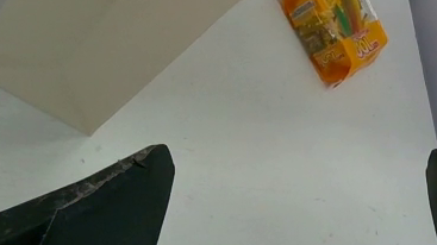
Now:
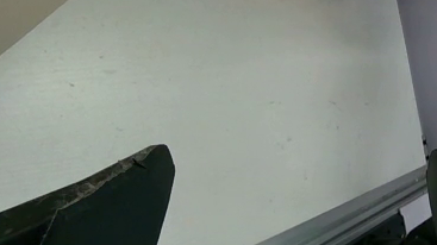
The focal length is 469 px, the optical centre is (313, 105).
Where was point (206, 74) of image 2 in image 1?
[265, 165]
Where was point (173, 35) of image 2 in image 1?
[242, 129]
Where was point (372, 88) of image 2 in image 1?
[410, 203]
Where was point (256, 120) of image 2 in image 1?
[303, 212]
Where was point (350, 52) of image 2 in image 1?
[391, 167]
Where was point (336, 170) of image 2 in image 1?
out of view
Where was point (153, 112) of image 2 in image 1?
[218, 188]
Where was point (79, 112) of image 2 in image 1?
hidden
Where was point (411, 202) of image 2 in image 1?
out of view
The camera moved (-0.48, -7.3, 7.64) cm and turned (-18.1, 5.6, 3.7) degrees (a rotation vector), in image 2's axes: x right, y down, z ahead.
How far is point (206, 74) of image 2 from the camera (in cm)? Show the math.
Same point in image 1: (265, 165)
Lens distortion: small
With the camera's turn undone = (265, 165) rotated by (18.1, -5.6, -3.7) degrees = (216, 20)
Parallax in y = 20 − 74 = -54 px
Pixels from centre = 20 − 105 = -85 px
Depth = (focal length × move down − pixels from centre × move ahead) ÷ parallax = (469 × (-7.3) − (-85) × 7.64) ÷ (-54) = (-3423.7 − (-649.4)) ÷ (-54) = -2774.3 ÷ (-54) = 51.4 cm
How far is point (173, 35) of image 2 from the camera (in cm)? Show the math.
Same point in image 1: (242, 129)
Lens distortion: small
With the camera's turn undone = (242, 129) rotated by (18.1, -5.6, -3.7) degrees = (188, -17)
Parallax in y = -17 − 35 = -52 px
Pixels from centre = -17 − 105 = -122 px
Depth = (focal length × move down − pixels from centre × move ahead) ÷ parallax = (469 × (-7.3) − (-122) × 7.64) ÷ (-52) = (-3423.7 − (-932.08)) ÷ (-52) = -2491.62 ÷ (-52) = 47.9 cm
